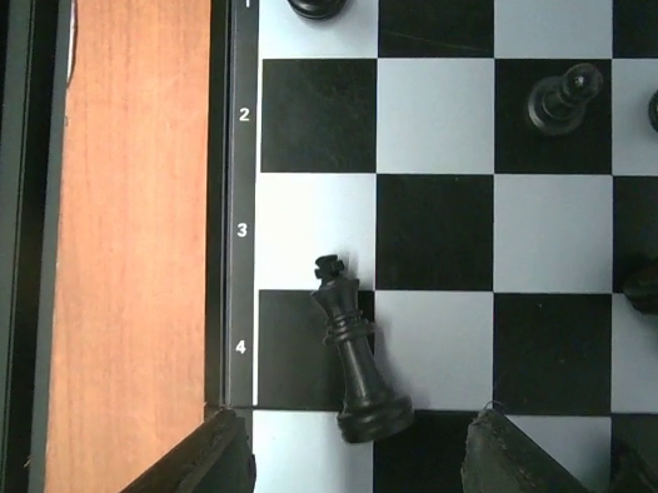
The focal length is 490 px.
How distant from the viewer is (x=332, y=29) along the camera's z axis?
0.444ft

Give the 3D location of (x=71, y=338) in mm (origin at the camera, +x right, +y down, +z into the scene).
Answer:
(-79, 29, 153)

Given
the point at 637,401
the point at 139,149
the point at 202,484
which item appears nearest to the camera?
the point at 202,484

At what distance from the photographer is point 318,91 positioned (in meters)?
0.135

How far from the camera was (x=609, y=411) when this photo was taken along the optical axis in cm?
12.5

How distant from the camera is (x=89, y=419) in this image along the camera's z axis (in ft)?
0.498

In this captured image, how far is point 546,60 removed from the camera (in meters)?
0.130

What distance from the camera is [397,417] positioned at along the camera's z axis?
0.113 meters

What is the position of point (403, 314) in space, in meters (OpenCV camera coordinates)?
(0.020, 0.018, 0.130)

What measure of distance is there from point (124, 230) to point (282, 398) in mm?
72

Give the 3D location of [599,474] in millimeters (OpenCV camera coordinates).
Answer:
(72, 61, 124)

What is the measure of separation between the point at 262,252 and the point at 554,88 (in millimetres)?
86

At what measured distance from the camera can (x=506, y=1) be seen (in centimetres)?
13.2

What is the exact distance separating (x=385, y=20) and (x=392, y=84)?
0.70 inches

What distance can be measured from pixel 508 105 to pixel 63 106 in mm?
137

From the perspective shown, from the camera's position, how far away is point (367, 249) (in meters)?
0.132

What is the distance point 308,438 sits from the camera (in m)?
0.131

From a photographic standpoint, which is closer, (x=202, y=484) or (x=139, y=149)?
(x=202, y=484)

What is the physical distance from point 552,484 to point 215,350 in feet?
0.308

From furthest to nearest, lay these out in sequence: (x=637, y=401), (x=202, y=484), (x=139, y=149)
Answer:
(x=139, y=149) > (x=637, y=401) > (x=202, y=484)

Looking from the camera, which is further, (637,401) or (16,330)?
(16,330)

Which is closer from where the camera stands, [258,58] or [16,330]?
[258,58]

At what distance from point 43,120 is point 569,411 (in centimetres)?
18.2
